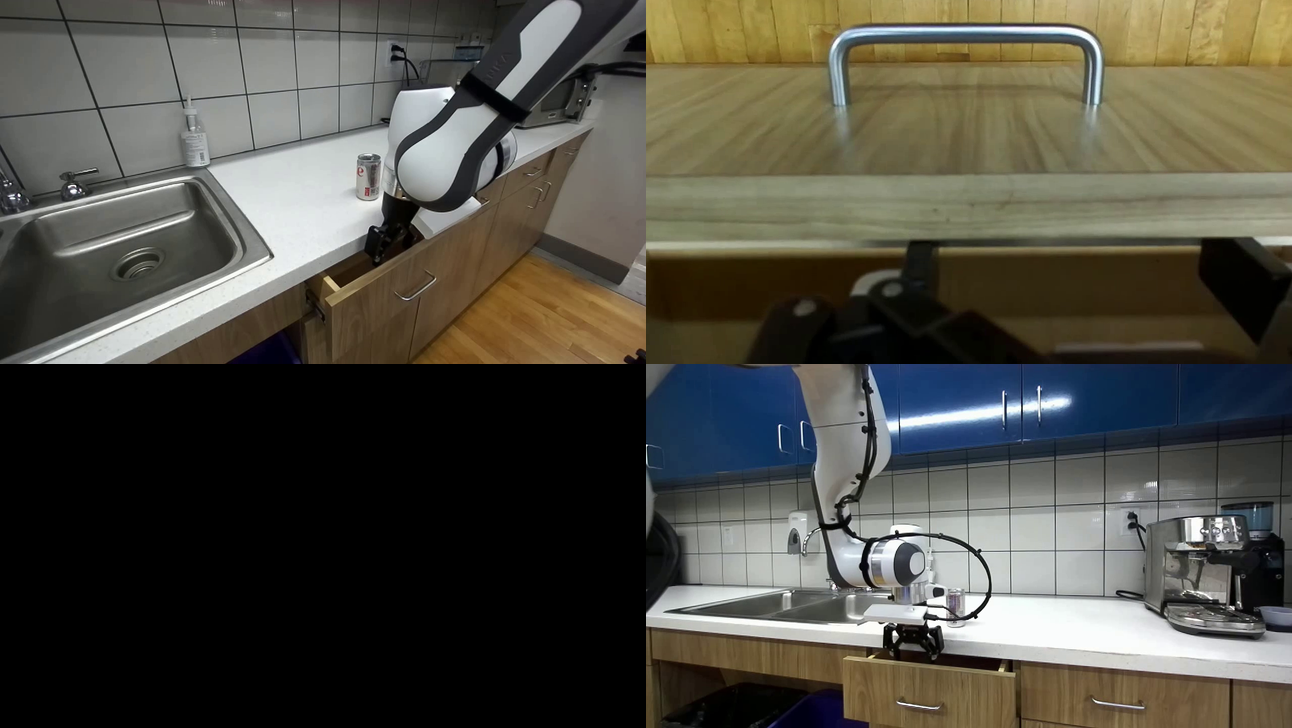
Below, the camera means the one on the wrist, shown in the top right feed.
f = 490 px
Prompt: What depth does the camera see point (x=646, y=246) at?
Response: 14.5 cm.

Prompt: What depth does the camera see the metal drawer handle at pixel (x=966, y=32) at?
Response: 18.9 cm.

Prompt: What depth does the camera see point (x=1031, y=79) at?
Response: 24.4 cm.

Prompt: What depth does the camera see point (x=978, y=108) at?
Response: 19.8 cm.

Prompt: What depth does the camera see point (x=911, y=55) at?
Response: 90.4 cm.

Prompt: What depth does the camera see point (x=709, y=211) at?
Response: 14.0 cm.

